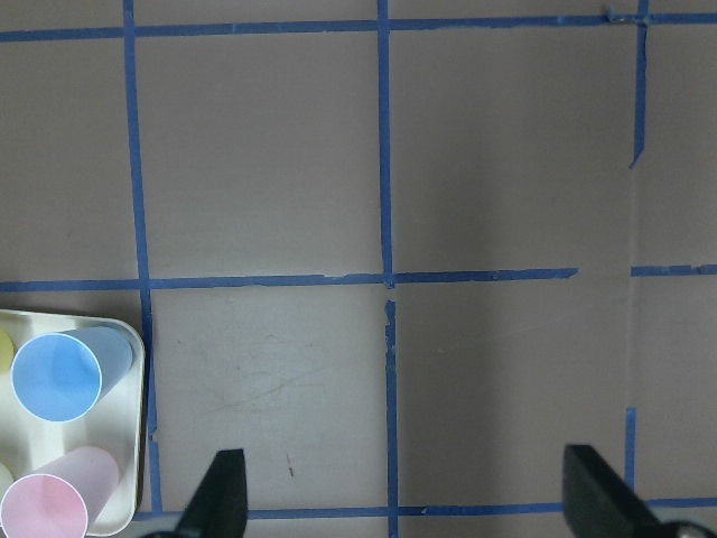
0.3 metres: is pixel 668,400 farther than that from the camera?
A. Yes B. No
A.
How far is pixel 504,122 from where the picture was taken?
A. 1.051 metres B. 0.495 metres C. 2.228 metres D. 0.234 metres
B.
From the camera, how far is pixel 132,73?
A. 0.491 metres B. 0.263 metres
A.
